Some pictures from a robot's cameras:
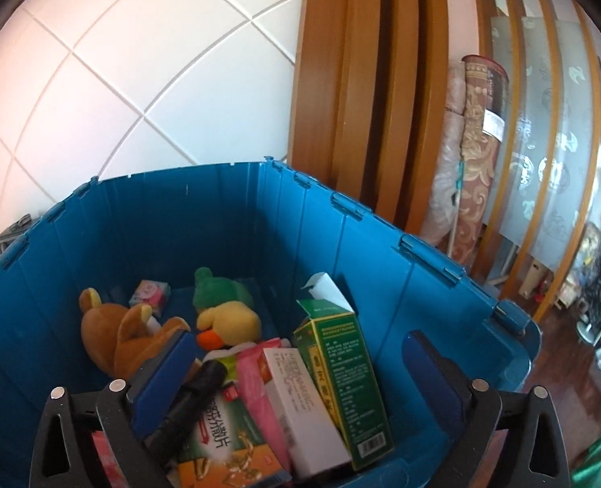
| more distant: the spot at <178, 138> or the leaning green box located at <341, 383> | spot at <178, 138> |
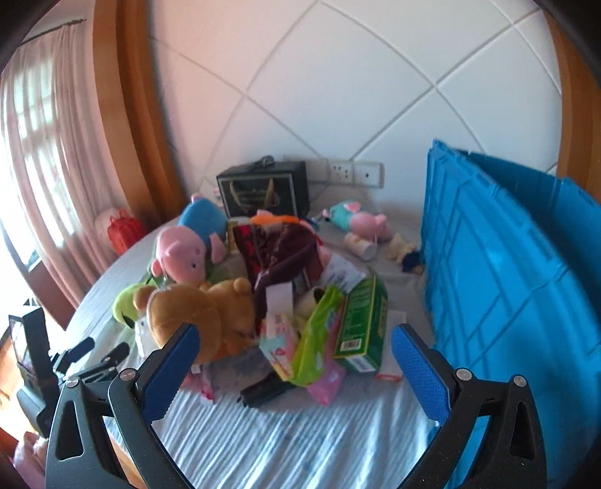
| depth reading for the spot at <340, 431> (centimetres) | 25 |
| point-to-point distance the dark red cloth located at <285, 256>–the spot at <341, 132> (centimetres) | 46 |
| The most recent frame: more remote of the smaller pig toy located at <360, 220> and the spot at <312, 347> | smaller pig toy located at <360, 220> |
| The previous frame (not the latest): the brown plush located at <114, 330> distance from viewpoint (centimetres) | 20 |
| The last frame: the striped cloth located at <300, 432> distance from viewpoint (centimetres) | 26 |
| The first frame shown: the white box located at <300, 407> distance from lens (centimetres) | 18 |
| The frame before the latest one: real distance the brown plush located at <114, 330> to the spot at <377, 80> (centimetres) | 77 |
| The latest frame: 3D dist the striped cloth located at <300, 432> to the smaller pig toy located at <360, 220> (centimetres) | 47 |
